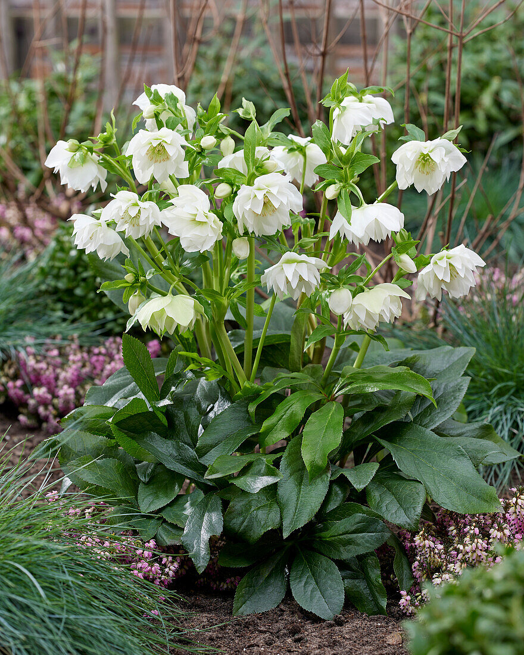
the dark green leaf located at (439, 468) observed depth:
78.8 centimeters
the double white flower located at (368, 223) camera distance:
73.7 centimeters
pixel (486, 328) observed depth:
111.9 centimeters
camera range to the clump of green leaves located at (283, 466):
79.7 centimeters
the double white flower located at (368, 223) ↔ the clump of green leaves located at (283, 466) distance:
22.0 centimeters
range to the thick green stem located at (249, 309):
83.7 centimeters
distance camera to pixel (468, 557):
77.1 centimeters
